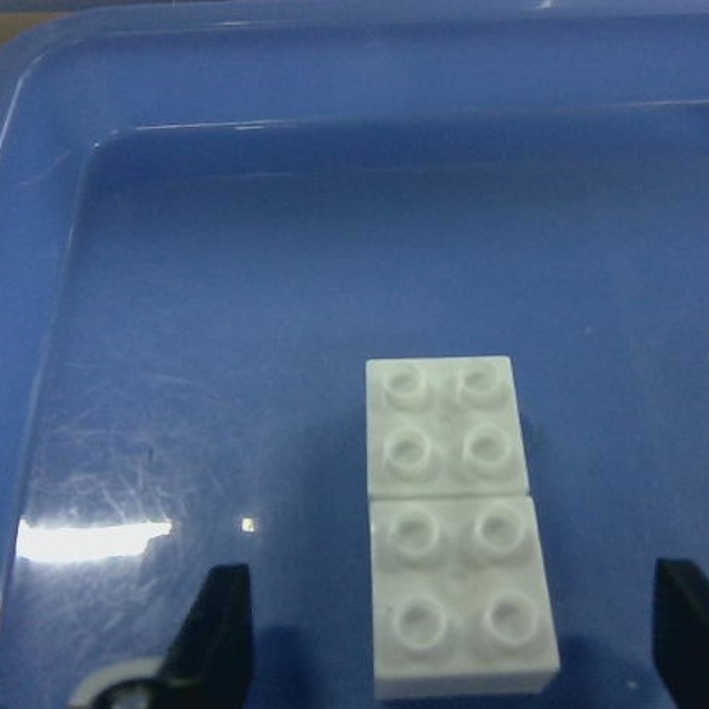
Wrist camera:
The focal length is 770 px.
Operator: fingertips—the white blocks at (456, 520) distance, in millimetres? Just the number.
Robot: 21
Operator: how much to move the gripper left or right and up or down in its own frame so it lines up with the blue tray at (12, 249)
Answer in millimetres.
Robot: left: 107 and up: 70
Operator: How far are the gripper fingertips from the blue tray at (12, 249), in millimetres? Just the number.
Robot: 133
